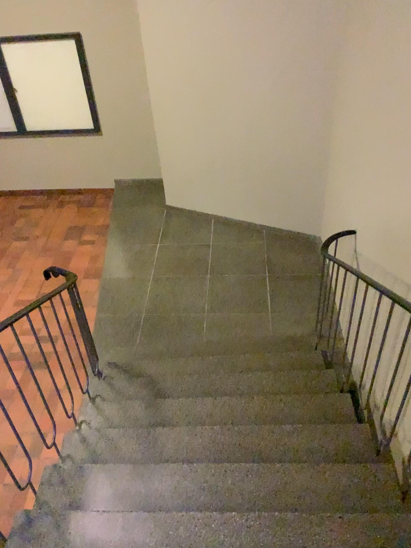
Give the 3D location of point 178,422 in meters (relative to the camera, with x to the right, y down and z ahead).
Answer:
(-0.15, 0.85, 2.80)

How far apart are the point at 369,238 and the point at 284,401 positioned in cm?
115

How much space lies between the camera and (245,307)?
14.8 feet

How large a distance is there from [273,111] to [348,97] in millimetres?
1113

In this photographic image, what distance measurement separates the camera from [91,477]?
7.48 feet

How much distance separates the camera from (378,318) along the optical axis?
2778 millimetres

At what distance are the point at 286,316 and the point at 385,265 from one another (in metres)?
1.64

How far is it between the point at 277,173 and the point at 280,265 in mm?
928

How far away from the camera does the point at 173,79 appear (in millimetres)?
4803

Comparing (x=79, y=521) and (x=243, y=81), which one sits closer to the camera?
(x=79, y=521)

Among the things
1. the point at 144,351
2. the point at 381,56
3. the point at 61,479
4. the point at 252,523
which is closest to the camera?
the point at 252,523

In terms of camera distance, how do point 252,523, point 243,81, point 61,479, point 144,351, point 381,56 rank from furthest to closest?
point 243,81 → point 144,351 → point 381,56 → point 61,479 → point 252,523

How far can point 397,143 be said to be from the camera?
2.53 meters

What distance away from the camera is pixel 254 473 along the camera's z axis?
7.46ft

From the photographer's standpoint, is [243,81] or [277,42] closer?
[277,42]

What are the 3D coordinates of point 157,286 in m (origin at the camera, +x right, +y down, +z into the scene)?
(-0.47, 0.12, 4.83)

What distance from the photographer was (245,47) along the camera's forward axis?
4287mm

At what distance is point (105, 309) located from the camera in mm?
4599

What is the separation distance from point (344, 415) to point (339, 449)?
388 millimetres

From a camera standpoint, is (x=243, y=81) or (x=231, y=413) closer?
(x=231, y=413)

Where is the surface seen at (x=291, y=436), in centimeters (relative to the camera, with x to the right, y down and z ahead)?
(45, 85, 258)

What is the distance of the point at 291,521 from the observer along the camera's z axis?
1918 millimetres

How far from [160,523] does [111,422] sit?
3.21ft
